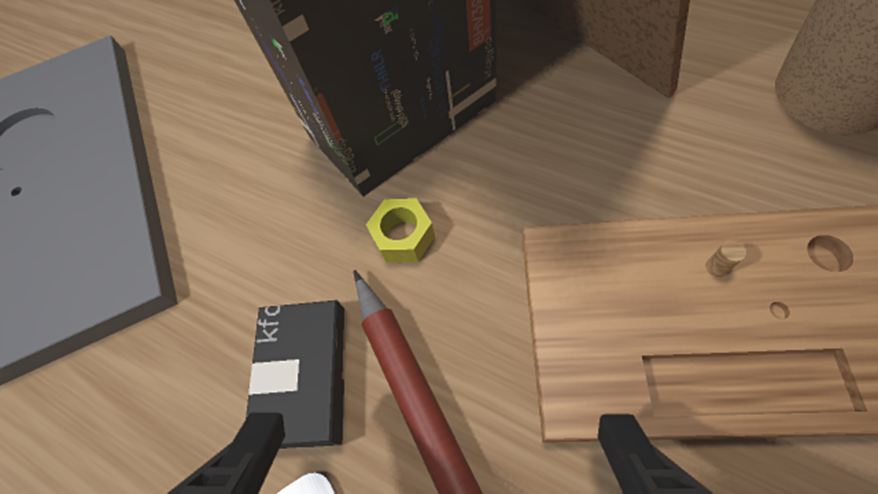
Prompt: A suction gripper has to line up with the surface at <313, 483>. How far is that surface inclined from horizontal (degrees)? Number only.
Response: 0

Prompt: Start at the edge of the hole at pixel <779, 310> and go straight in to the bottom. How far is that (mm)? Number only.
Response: 3

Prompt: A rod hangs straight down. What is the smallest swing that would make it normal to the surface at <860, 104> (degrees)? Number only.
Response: 83

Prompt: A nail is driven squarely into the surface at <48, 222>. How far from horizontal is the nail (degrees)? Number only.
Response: 90

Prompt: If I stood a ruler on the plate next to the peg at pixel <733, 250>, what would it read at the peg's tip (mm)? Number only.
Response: 15

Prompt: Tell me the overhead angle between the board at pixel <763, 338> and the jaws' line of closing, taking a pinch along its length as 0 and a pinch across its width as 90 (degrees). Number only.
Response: 1

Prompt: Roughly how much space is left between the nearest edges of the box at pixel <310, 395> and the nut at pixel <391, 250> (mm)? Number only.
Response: 28

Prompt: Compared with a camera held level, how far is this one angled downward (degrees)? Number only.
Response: 63

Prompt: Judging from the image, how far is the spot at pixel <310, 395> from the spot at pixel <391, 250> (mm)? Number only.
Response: 67

